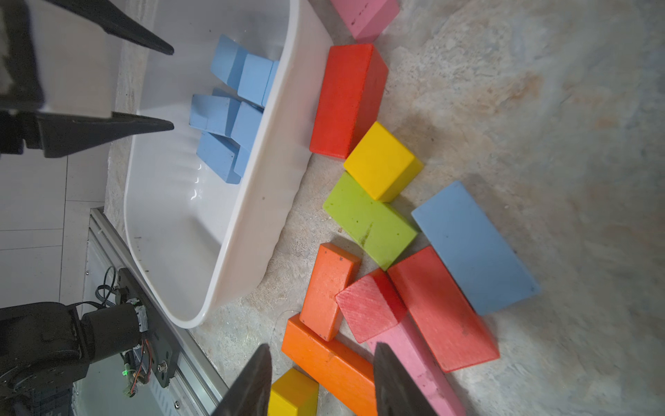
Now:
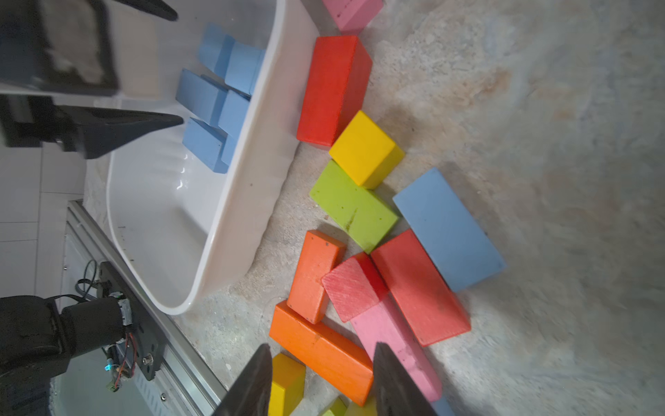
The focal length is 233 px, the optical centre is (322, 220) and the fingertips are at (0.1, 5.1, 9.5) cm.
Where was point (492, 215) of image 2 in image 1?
[522, 232]
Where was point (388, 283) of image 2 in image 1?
[406, 303]
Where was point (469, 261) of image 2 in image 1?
[497, 282]
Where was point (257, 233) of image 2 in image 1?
[269, 245]
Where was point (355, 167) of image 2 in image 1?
[371, 180]
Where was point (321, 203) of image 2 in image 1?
[335, 216]
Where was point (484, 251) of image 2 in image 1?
[513, 271]
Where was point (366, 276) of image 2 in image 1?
[383, 295]
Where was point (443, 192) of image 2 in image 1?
[466, 206]
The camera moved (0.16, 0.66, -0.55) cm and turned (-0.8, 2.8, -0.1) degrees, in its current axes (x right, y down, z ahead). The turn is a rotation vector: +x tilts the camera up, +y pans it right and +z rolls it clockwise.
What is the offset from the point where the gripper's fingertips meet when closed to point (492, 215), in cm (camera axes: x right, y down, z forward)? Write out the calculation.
Match in image 1: (522, 232)
Lens distortion: small, but non-square pixels can throw off triangulation
Depth by eye ≈ 13.1 cm
Right of the camera = (x − centre x) × depth ÷ focal length = (492 − 322) × 13.1 ÷ 233 = 9.6 cm
Down from the camera = (y − centre y) × depth ÷ focal length = (215 − 220) × 13.1 ÷ 233 = -0.3 cm
From the fingertips = (right, down, depth) − fingertips = (9.6, -0.3, 13.1) − (0.1, 5.1, 9.5) = (9.5, -5.4, 3.6) cm
Between the fingers? no
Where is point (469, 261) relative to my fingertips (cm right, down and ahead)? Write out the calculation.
Match in image 1: (497, 282)
Lens distortion: small
Without the rotation = (497, 282) rotated by (0.8, -2.8, 0.1) degrees = (479, 277)
Parallax in y = 277 − 261 = 16 px
Pixels from centre = 277 − 220 = 57 px
Depth = (focal length × move down − pixels from centre × move ahead) ÷ parallax = (233 × 0.66 − 57 × (-0.55)) ÷ 16 = (153.78 − (-31.35)) ÷ 16 = 185.13 ÷ 16 = 11.6 cm
Right of the camera ≈ 7.4 cm
Down from the camera ≈ 1.9 cm
From the fingertips = (right, down, depth) − fingertips = (7.4, 1.9, 11.6) − (0.1, 5.1, 9.5) = (7.3, -3.2, 2.1) cm
Between the fingers? no
